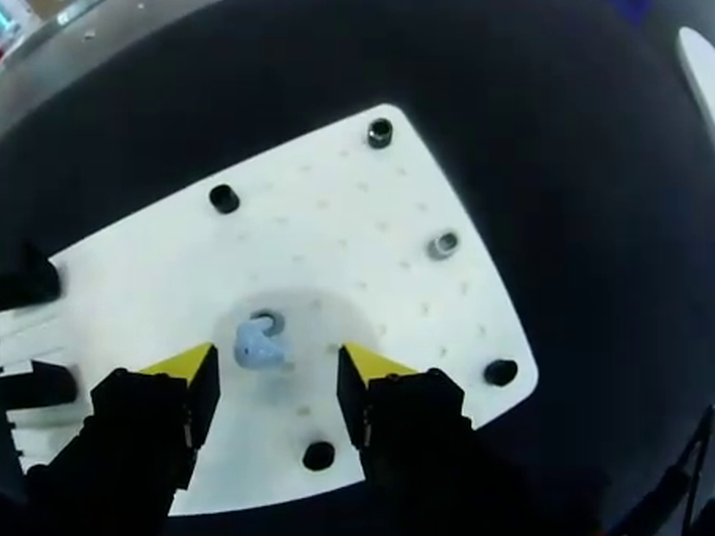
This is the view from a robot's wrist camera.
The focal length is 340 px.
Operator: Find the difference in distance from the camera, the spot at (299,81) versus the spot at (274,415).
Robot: 44 mm
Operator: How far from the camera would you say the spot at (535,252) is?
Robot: 148 mm
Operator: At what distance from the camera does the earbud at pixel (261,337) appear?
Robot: 111 mm
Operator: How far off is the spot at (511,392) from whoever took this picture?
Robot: 128 mm
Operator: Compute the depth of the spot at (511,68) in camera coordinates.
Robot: 175 mm
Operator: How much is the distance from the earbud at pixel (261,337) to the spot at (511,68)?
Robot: 214 mm
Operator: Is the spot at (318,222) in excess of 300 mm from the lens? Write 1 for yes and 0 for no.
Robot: 0
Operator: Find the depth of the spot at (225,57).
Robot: 176 mm
